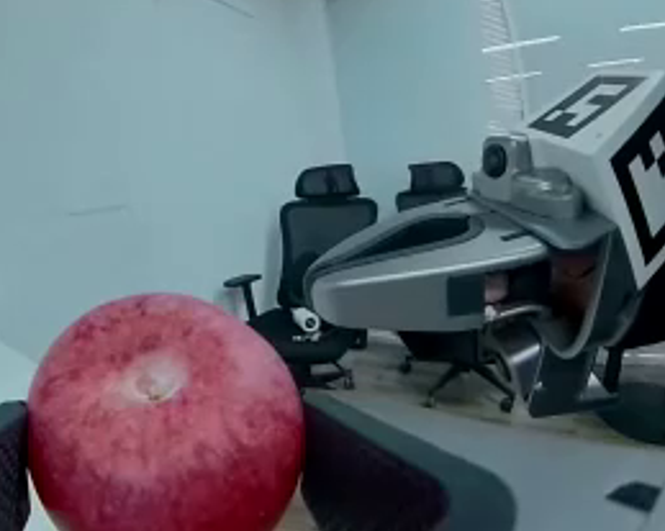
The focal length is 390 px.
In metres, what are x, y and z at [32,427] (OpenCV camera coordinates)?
(-0.059, 0.038, 0.063)

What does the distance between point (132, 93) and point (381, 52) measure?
1763 millimetres

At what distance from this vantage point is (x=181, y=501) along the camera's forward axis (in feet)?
0.210

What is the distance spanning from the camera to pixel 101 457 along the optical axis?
0.202ft

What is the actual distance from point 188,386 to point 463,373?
2412 mm

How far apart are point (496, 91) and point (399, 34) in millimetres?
693

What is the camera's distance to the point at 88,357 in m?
0.072

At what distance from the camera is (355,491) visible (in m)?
0.078

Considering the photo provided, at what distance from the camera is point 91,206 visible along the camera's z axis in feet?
3.761

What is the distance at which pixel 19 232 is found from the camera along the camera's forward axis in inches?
35.41

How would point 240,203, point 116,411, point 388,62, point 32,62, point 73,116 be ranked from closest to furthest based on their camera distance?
point 116,411 < point 32,62 < point 73,116 < point 240,203 < point 388,62

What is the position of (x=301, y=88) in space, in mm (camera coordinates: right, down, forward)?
(-153, -1249, 2661)

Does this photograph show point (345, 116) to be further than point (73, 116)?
Yes

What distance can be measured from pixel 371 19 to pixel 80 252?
7.747ft

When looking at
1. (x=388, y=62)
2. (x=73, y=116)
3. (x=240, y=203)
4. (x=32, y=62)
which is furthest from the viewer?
(x=388, y=62)

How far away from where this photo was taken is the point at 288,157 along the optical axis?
2.527 metres

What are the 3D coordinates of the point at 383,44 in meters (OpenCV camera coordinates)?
(0.422, -1.397, 2.437)

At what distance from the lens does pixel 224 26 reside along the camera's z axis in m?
1.869

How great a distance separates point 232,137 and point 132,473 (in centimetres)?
206.2

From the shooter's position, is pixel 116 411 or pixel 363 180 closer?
pixel 116 411

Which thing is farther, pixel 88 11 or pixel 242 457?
pixel 88 11

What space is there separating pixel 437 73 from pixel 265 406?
2.683 metres

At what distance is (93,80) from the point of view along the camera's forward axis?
111.2 centimetres
